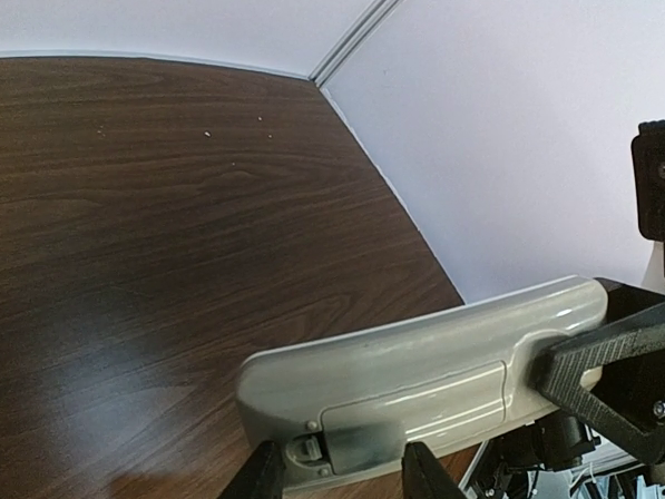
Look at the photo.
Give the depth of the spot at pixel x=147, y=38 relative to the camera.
45 centimeters
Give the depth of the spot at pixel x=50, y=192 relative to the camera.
27 centimeters
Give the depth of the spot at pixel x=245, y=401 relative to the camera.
9 centimeters
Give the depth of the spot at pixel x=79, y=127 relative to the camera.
32 centimeters
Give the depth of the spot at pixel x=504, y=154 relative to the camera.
58 centimeters
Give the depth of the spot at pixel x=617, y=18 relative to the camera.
40 centimeters
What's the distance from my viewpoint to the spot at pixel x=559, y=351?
10 centimeters
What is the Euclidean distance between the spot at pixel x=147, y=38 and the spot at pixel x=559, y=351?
60 centimeters
